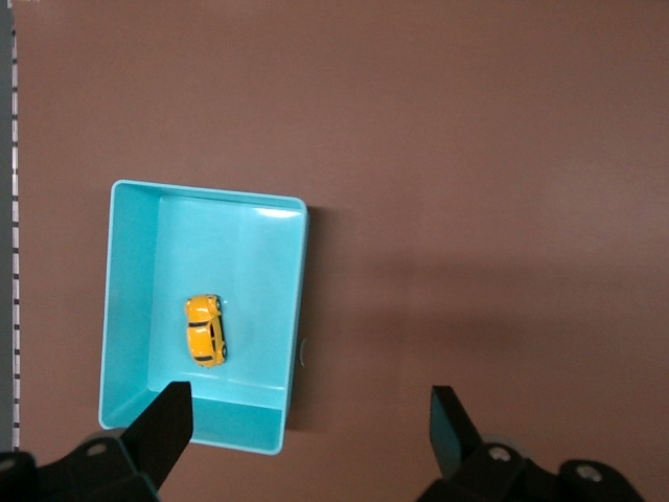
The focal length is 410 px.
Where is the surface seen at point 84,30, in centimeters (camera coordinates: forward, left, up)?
(58.0, 36.6, 32.4)

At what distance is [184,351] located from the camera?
61.4cm

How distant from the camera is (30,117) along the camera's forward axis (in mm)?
595

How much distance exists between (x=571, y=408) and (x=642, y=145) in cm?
37.8

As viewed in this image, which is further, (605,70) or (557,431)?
(557,431)

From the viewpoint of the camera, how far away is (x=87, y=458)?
0.103 meters

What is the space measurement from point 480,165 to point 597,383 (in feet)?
1.157

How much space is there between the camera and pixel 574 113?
547 mm

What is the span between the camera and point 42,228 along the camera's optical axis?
60.7 centimetres

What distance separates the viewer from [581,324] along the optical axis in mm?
569

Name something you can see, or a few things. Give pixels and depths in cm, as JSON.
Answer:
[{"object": "car", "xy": [204, 329], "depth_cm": 56.9}, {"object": "bin", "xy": [131, 303], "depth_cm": 56.1}]

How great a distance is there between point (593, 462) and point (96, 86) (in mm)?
705

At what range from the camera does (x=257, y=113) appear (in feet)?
1.883

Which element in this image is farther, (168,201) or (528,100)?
(168,201)

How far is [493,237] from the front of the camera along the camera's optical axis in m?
0.567

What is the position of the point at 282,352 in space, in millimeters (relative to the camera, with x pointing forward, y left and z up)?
(601, 82, -144)

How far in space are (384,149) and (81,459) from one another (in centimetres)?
52.2
